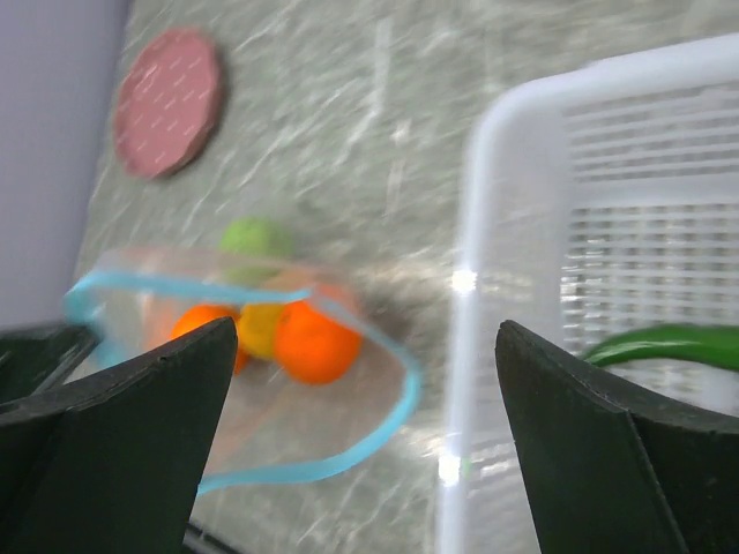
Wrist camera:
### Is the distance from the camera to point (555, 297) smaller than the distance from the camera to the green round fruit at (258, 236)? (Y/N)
Y

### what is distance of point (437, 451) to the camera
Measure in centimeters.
I'd estimate 35.5 cm.

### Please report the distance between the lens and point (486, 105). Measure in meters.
Somewhere near 0.375 m.

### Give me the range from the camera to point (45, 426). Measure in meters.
Point (45, 426) sits about 0.066 m away.

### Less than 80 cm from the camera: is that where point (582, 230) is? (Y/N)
Y

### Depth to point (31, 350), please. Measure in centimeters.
Roughly 21.4 cm.

